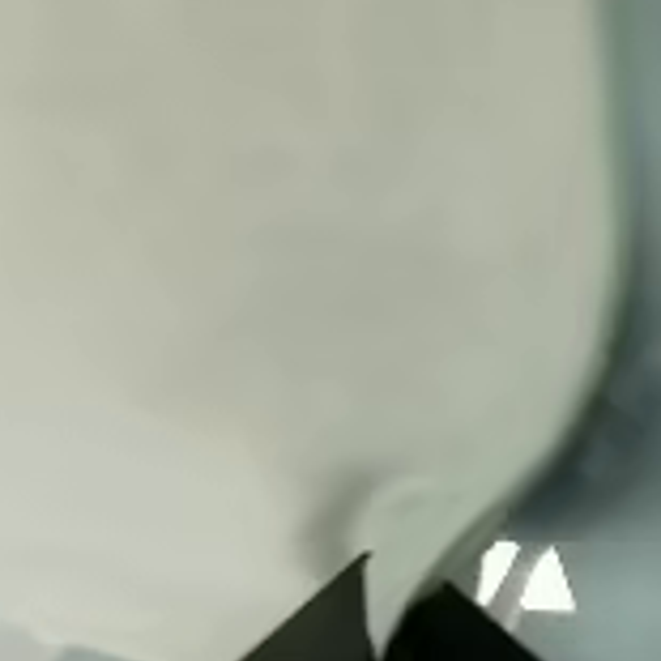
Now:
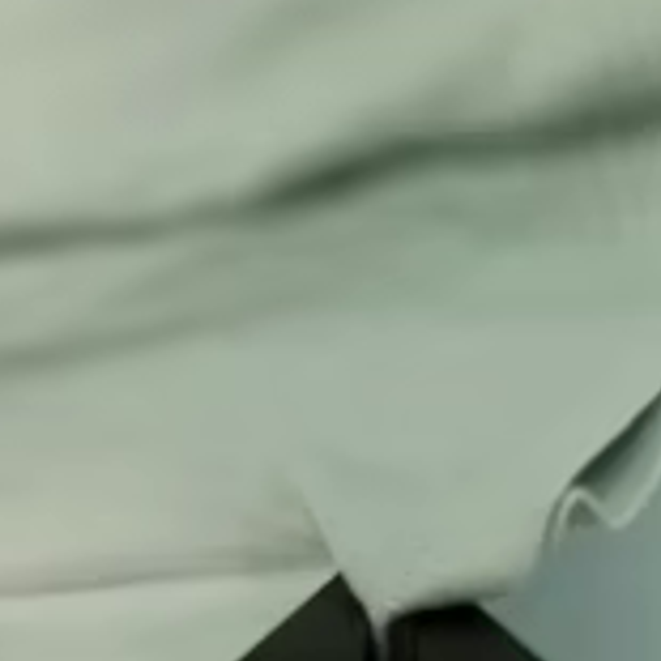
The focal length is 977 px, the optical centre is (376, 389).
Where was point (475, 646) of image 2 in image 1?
on the gripper
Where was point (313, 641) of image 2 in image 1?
on the gripper
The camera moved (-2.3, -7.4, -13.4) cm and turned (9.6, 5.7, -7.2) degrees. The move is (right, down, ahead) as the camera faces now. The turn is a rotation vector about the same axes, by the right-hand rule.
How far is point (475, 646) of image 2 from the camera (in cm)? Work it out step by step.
Match in image 1: it moves with the camera, so can't triangulate
Estimated depth ≈ 14.7 cm
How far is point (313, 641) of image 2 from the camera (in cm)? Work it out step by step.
Match in image 1: it moves with the camera, so can't triangulate
Estimated depth ≈ 14.6 cm
